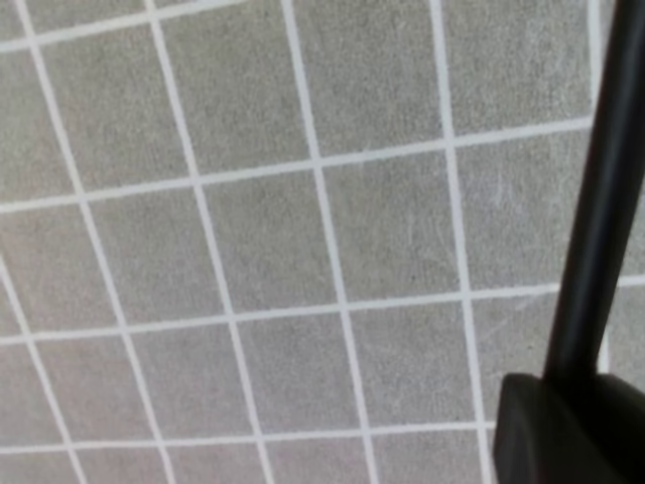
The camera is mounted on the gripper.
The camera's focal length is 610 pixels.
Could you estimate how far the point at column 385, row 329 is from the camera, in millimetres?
around 201mm
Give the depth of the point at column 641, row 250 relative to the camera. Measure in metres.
around 0.178m
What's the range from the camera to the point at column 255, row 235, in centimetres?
around 19.8cm
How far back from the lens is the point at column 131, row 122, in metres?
around 0.191m
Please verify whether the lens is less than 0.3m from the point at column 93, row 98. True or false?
true
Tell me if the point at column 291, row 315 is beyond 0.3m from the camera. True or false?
false
